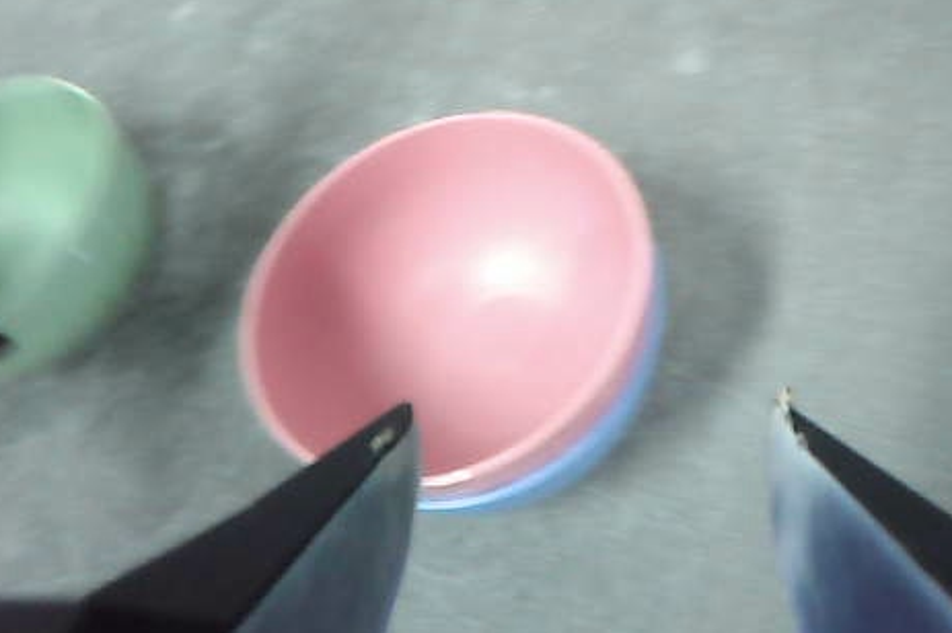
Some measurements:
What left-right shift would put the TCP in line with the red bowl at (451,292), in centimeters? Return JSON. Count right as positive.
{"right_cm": -6.1}

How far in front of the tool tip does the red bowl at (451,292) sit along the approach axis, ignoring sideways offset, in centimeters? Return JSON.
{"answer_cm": 25.0}

